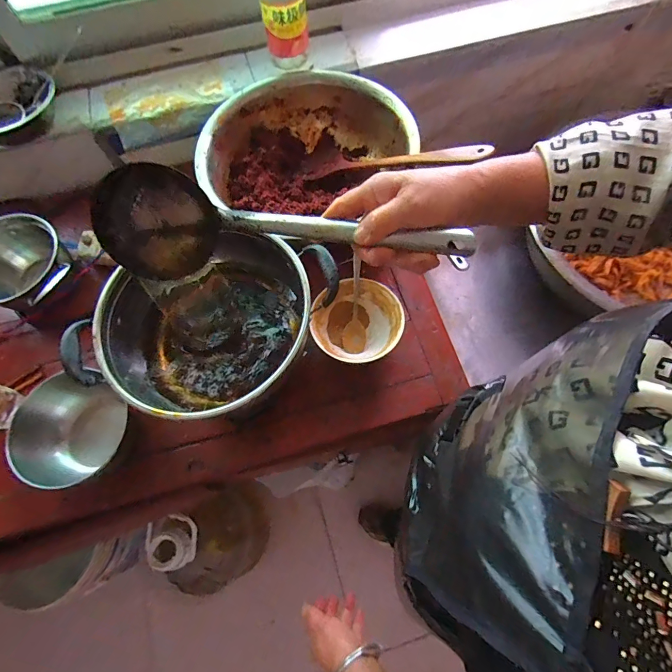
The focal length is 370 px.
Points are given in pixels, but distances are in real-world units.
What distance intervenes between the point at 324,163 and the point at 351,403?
1.485ft

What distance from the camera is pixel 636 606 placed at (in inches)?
5.85

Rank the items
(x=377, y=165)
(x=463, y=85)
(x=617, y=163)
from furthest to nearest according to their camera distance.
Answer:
(x=463, y=85) → (x=377, y=165) → (x=617, y=163)

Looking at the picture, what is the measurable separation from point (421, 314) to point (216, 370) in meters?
0.332

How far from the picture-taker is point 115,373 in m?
0.420

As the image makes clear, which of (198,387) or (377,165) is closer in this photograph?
(198,387)

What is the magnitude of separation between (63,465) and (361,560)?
103.2cm

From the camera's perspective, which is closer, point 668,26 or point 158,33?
point 158,33

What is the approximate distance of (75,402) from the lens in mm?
516

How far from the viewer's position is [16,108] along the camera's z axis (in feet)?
2.245

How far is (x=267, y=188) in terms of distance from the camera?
0.677 meters

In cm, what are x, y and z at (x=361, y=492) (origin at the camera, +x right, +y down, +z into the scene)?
(8.6, 53.8, 128.3)

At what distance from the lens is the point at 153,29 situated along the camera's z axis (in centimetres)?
67.1

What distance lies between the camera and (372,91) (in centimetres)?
65.8

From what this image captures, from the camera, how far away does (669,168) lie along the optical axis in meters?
0.290

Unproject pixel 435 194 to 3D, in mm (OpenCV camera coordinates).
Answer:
(76, -108, 286)

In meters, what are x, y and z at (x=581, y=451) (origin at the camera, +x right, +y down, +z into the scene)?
(0.121, 0.057, 0.183)

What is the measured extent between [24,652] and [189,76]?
6.328 ft

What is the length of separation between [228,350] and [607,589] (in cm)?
44.6

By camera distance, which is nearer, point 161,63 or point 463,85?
point 161,63

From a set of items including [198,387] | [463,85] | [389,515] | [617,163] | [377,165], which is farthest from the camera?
[389,515]

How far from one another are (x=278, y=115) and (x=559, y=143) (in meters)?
0.577

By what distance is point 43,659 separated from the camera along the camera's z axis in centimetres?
134.7
